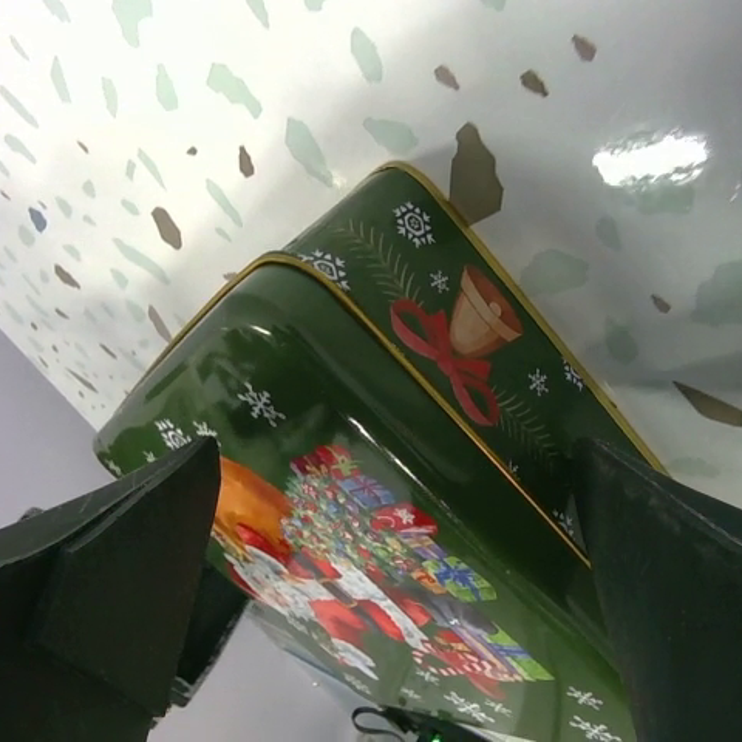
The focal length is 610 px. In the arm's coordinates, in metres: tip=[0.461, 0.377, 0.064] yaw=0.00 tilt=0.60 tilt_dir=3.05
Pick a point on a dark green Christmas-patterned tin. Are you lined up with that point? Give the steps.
Dark green Christmas-patterned tin: at (393, 405)
Going straight down, the gripper lands at: (394, 453)
Offset right in the image ≈ 0.003 m
Offset up in the image ≈ 0.025 m
Image right, in the arm's axes = (cos(yaw), sin(yaw)) = (cos(0.00), sin(0.00)) = (1.000, 0.000)
Image up, in the arm's axes = (-sin(yaw), cos(yaw)) = (0.000, 1.000)
Move = offset right * image right + offset up * image up = 0.003 * (1.000, 0.000) + 0.025 * (0.000, 1.000) = (0.003, 0.025) m
Target = tip + move = (0.461, 0.377) + (0.003, 0.025) = (0.464, 0.402) m
Distance to move = sqrt(0.003^2 + 0.025^2) = 0.025 m
Lined up (within 0.02 m)? 0.025 >= 0.02, so no
